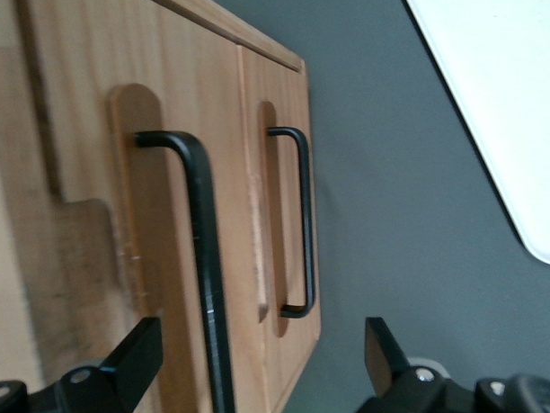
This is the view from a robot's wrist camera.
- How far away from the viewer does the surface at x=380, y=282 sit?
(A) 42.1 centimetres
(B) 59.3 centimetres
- (A)
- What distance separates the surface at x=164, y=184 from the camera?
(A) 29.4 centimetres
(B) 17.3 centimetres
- (B)
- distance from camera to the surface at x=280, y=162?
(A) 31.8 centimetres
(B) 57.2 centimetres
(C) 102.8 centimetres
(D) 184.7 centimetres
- (A)
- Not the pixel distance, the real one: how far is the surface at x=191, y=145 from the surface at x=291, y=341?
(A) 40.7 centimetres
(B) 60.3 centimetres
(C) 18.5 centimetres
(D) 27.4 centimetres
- (D)
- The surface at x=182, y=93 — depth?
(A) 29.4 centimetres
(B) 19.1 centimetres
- (B)
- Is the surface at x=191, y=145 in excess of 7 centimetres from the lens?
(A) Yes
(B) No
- (A)
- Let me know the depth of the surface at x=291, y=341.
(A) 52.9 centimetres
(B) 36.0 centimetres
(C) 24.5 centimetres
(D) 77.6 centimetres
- (B)
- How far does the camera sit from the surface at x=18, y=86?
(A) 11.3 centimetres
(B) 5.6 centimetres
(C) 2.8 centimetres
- (A)
